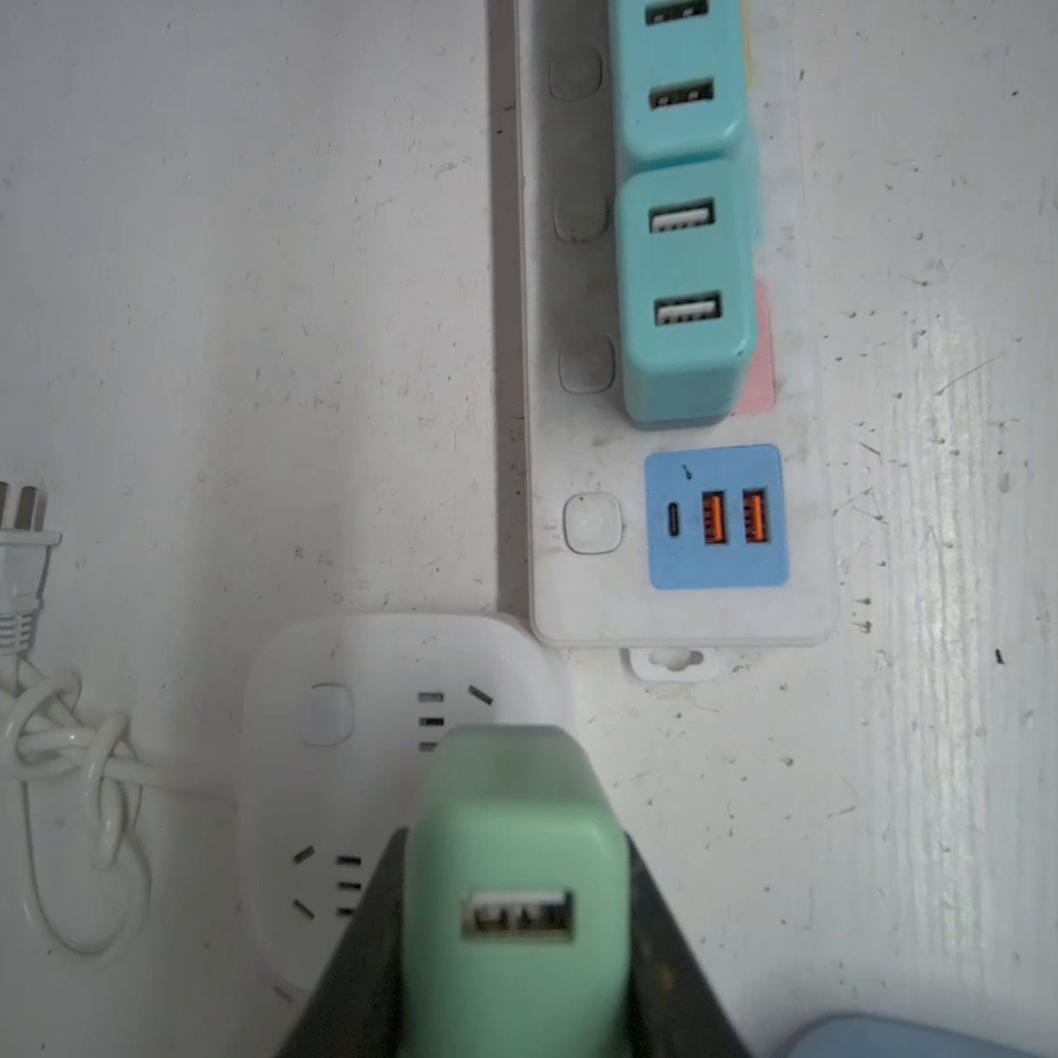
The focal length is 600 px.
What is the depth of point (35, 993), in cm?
22.0
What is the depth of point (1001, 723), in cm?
16.0
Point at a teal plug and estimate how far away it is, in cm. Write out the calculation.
Pixel: (516, 905)
Opposite edges: (406, 892), (629, 892)
Apparent span = 629 − 406 = 223 px
Actual span ≈ 2.7 cm
Distance = focal length × actual span ÷ apparent span = 600 × 2.7 ÷ 223 = 7.3 cm
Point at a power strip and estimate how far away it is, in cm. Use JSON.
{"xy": [598, 604], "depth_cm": 15.9}
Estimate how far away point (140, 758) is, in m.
0.219
